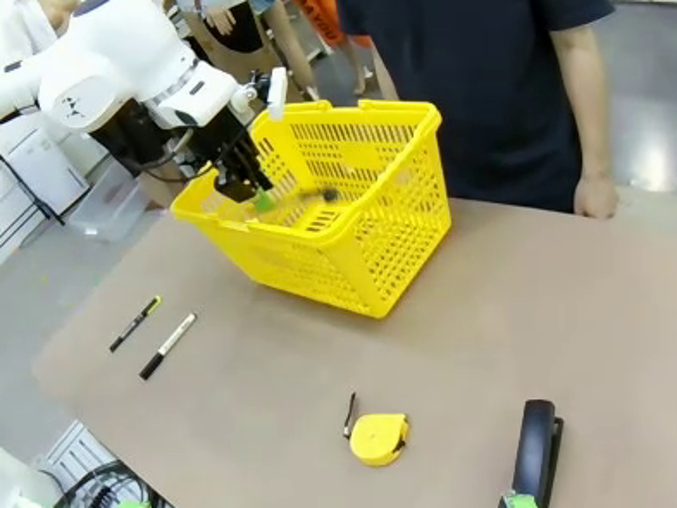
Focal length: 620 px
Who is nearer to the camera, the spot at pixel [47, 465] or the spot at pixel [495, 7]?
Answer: the spot at pixel [495, 7]
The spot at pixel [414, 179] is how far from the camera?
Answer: ~0.766 m
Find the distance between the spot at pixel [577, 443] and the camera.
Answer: ~0.572 m
